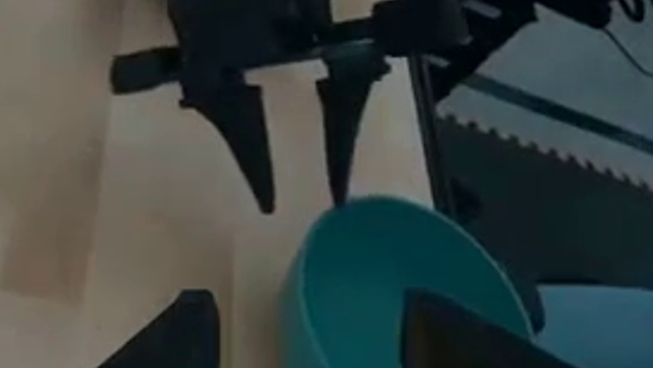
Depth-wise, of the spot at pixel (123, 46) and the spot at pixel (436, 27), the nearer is the spot at pixel (436, 27).
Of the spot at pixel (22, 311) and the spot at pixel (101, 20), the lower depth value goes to the spot at pixel (22, 311).
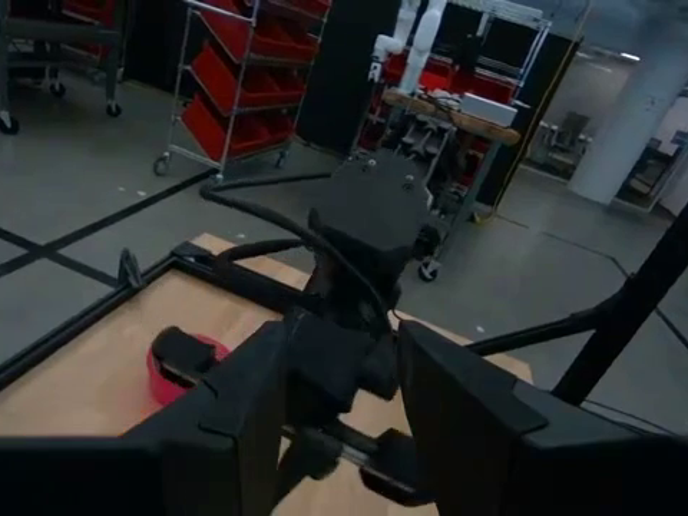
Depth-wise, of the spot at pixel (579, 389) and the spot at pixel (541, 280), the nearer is the spot at pixel (579, 389).
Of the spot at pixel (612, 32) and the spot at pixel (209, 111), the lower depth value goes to the spot at pixel (209, 111).
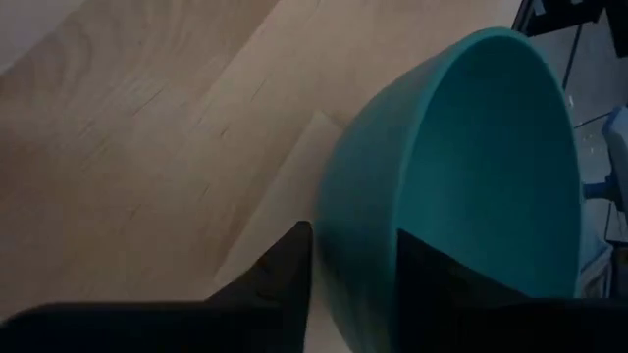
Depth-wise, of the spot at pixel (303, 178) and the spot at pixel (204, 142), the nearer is the spot at pixel (204, 142).
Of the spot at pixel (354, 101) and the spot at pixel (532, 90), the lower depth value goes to the spot at pixel (532, 90).
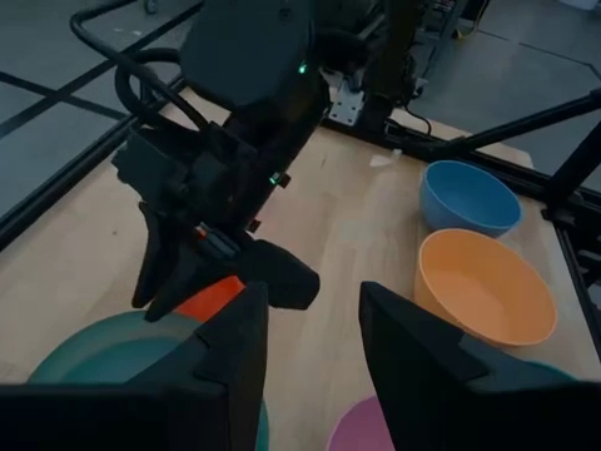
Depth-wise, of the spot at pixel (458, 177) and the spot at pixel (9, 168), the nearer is the spot at pixel (458, 177).
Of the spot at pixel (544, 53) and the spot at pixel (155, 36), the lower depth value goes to the spot at pixel (155, 36).
